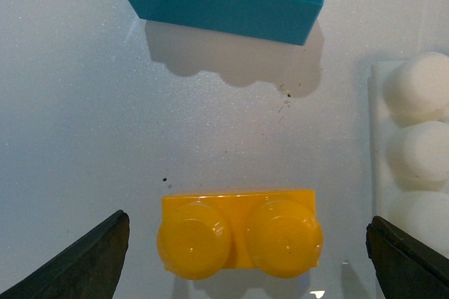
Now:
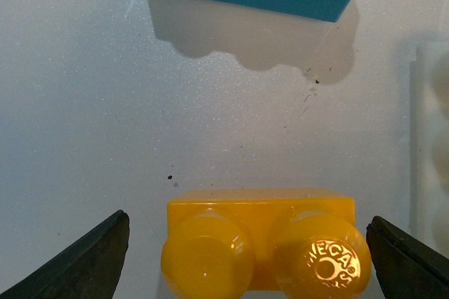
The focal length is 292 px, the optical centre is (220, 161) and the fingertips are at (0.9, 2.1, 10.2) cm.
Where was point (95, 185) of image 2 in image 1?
[99, 189]
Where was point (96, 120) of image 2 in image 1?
[100, 131]
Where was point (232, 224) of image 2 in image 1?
[214, 212]
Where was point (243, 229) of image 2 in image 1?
[223, 217]
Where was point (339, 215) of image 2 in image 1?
[301, 204]
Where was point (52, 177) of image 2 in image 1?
[61, 182]
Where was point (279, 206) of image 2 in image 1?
[254, 198]
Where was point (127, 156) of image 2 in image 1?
[127, 162]
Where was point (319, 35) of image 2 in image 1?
[290, 56]
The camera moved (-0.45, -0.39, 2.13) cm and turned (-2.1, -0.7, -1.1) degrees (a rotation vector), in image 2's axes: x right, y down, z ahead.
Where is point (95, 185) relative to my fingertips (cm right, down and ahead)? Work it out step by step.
Same point in image 1: (99, 189)
Lens distortion: small
With the camera's turn undone = (99, 189) rotated by (2.1, 0.7, 1.1) degrees = (103, 176)
Parallax in y = 176 - 185 = -9 px, too small to triangulate
Depth ~ 13.9 cm
Right of the camera = (x - centre x) * depth / focal length = (95 - 220) * 13.9 / 292 = -6.0 cm
Down from the camera = (y - centre y) * depth / focal length = (185 - 161) * 13.9 / 292 = 1.1 cm
Offset = (right, down, depth) - fingertips = (-6.0, 1.1, 13.9) - (0.9, 2.1, 10.2) = (-6.9, -1.0, 3.7) cm
Is that point where the fingertips would close? no
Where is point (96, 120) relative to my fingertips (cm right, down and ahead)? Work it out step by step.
Same point in image 1: (100, 131)
Lens distortion: small
With the camera's turn undone = (100, 131) rotated by (2.1, 0.7, 1.1) degrees = (104, 118)
Parallax in x = 104 - 96 = 8 px, too small to triangulate
Depth ~ 14.1 cm
Right of the camera = (x - centre x) * depth / focal length = (96 - 220) * 14.1 / 292 = -6.0 cm
Down from the camera = (y - centre y) * depth / focal length = (120 - 161) * 14.1 / 292 = -2.0 cm
Offset = (right, down, depth) - fingertips = (-6.0, -2.0, 14.1) - (0.9, 2.1, 10.2) = (-6.9, -4.1, 3.9) cm
Is that point where the fingertips would close? no
